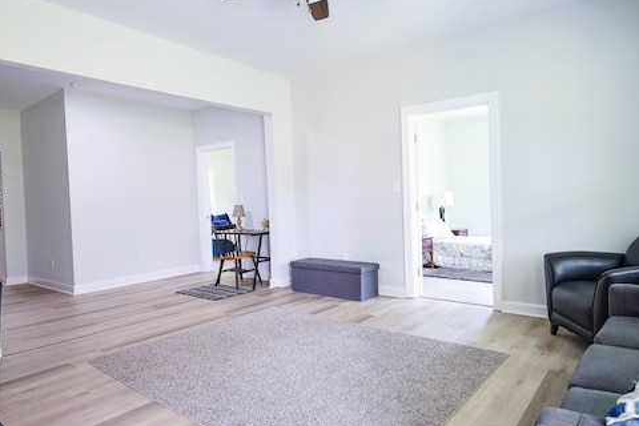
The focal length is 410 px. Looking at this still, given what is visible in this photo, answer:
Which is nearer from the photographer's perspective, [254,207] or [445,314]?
[445,314]

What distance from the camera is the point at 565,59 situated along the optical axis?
3540 mm

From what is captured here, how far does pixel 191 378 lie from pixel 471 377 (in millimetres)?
1847

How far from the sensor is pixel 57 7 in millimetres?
3466

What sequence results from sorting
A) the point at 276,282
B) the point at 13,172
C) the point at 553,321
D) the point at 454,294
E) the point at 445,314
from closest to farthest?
the point at 553,321, the point at 445,314, the point at 454,294, the point at 276,282, the point at 13,172

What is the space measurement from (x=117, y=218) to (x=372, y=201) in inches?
152

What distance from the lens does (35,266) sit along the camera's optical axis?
21.7 ft

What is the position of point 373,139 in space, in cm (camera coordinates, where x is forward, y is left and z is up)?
(490, -66, 90)

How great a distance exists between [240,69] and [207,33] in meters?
0.99

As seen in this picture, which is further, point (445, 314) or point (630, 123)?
point (445, 314)

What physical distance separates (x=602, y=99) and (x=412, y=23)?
1817 millimetres

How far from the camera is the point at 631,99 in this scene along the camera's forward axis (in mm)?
3238

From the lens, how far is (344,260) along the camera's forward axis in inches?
207

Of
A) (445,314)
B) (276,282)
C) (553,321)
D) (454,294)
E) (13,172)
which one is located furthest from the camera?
(13,172)

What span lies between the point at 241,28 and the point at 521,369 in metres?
3.73

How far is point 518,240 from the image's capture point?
3852 mm

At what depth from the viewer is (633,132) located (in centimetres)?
324

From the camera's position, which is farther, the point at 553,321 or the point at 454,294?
the point at 454,294

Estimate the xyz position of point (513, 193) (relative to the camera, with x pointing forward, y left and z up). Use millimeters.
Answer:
(3862, -1893, 187)

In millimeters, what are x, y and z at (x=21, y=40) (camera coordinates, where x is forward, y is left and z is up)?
(3278, 2310, 1342)

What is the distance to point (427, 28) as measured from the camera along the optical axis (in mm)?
3986

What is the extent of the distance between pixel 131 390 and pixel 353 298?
8.62ft

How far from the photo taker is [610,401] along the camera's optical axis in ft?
4.27
